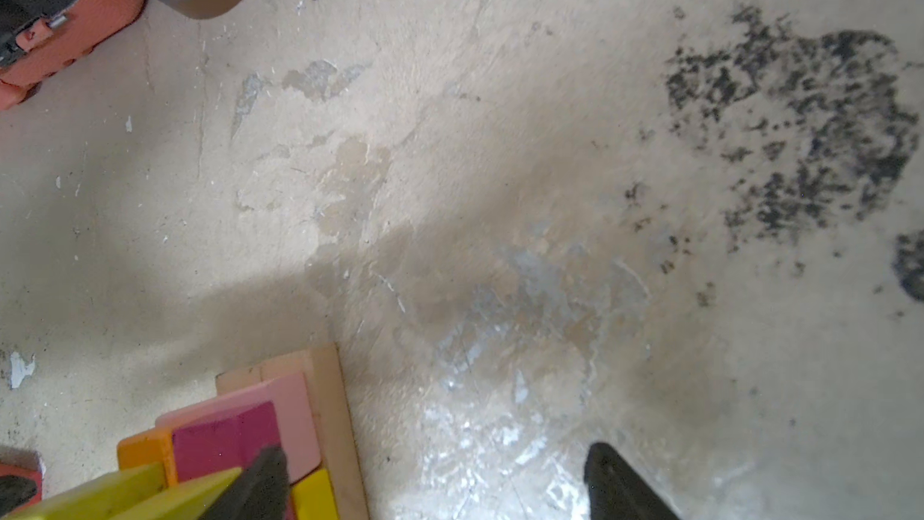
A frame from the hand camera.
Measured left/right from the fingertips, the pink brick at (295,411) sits 4.3 centimeters left.
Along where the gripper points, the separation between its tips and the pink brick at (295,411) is 3.3 centimeters.
